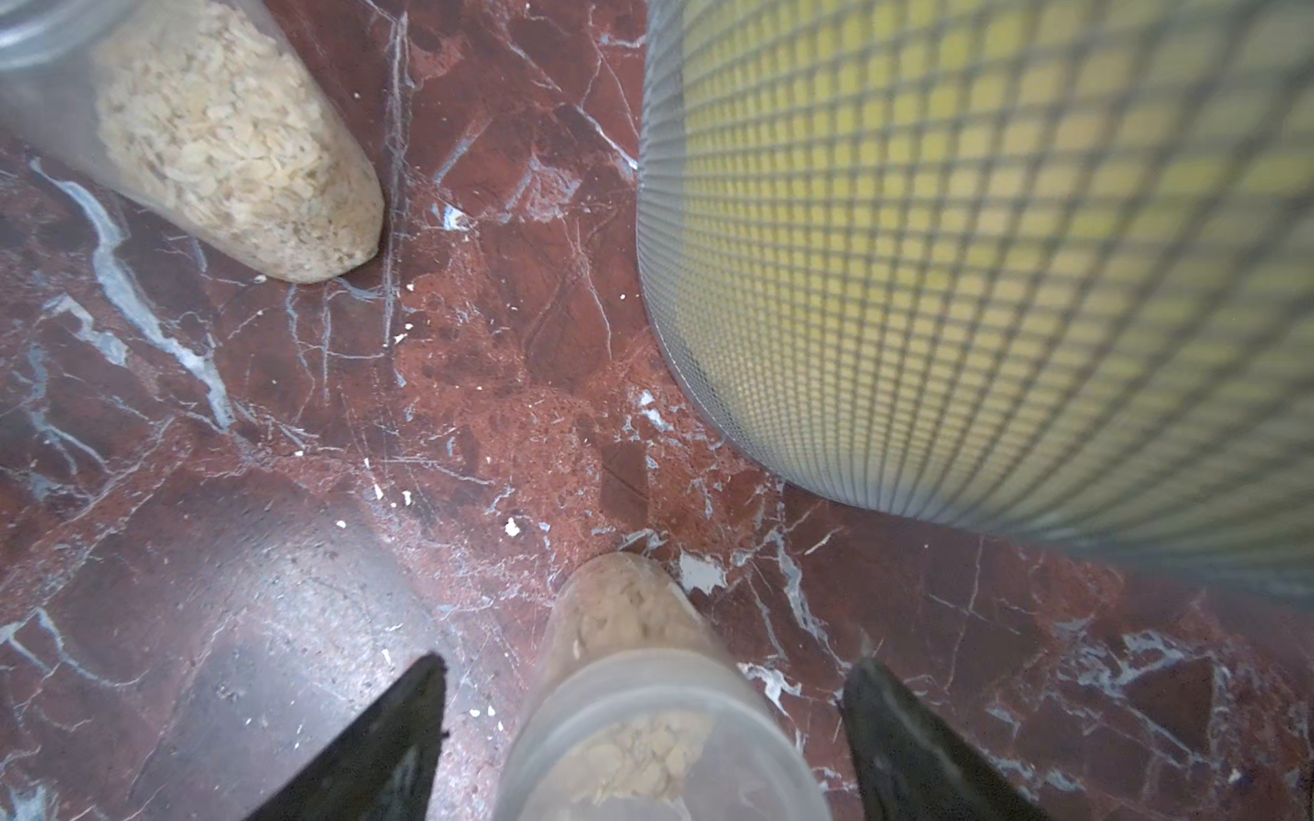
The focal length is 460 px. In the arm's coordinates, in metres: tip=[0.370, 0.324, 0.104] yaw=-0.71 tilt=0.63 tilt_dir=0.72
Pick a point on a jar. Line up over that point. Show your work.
Jar: pixel (171, 95)
Spot straight below the gripper: (644, 677)
Offset right in the image ~ -0.132 m
Offset up in the image ~ 0.137 m
Image right, in the arm's axes = (cos(yaw), sin(yaw)) = (cos(-0.71), sin(-0.71)) = (0.758, -0.652)
Image up, in the arm's axes = (-sin(yaw), cos(yaw)) = (0.652, 0.758)
Move = offset right * image right + offset up * image up = -0.132 * (0.758, -0.652) + 0.137 * (0.652, 0.758) = (-0.011, 0.190) m
Target = tip + move = (0.370, 0.324) + (-0.011, 0.190) = (0.359, 0.514) m
Length of the move = sqrt((-0.011)**2 + 0.190**2) = 0.190 m
Lined up before the move (within 0.02 m)? 0.190 >= 0.02, so no
